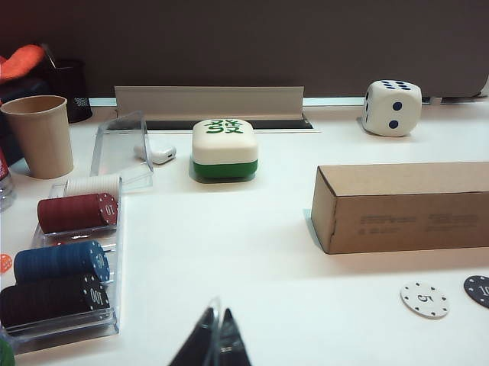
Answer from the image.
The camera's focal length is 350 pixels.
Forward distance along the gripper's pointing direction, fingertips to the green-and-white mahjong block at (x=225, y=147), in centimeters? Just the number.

33.7

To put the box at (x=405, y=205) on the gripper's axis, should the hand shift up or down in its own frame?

down

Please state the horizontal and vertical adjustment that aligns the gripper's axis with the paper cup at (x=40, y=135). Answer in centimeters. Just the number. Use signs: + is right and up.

(-25.3, -7.6)

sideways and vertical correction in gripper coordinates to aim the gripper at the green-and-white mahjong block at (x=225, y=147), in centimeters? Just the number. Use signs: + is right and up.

(-2.7, -9.1)

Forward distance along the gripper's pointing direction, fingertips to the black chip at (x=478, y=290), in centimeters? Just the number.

15.9

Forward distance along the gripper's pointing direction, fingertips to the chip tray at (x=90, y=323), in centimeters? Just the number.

10.4

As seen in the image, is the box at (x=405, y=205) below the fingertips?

no

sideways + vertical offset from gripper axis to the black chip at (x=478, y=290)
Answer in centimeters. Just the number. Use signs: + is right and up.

(20.7, -15.0)

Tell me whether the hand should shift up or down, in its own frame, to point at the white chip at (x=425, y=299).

down

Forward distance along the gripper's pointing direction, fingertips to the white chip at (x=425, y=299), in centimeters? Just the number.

14.7

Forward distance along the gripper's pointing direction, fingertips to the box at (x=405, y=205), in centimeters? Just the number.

21.2

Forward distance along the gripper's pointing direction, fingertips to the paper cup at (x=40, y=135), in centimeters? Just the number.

33.6

